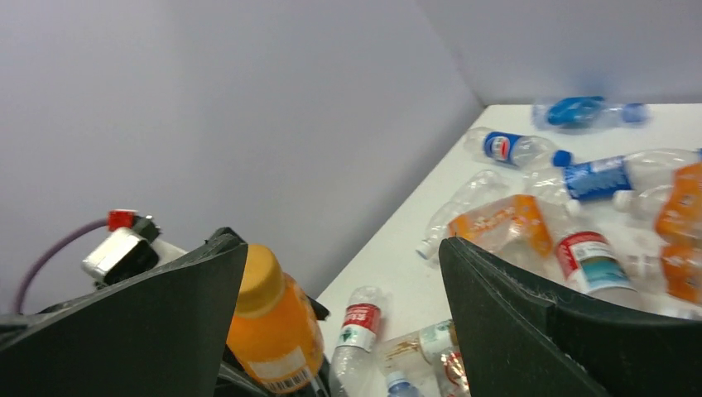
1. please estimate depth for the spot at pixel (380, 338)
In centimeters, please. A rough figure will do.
I'd say 63 centimeters.
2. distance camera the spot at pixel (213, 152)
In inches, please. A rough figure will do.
Roughly 28 inches.
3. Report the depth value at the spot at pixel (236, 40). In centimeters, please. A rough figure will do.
Roughly 69 centimeters from the viewpoint.
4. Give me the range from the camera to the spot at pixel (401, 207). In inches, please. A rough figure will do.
I'd estimate 34 inches.
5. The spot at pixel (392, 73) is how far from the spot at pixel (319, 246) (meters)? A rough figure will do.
Close to 0.44 meters.
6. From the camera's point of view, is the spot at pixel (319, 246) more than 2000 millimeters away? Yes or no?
no
